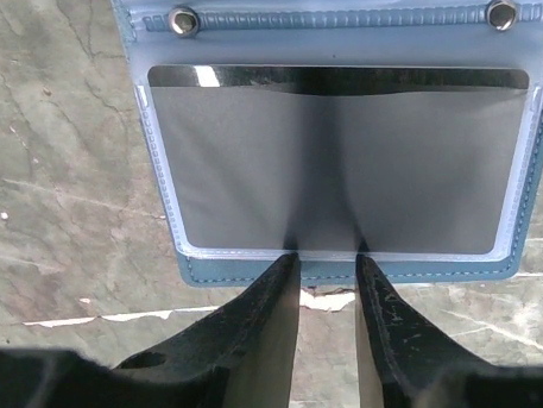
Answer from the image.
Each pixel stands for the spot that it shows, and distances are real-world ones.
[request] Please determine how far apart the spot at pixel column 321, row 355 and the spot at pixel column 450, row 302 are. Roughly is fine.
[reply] 50 mm
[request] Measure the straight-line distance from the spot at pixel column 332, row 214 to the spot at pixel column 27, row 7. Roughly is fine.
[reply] 87 mm
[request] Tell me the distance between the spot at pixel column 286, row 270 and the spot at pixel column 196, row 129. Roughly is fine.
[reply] 41 mm
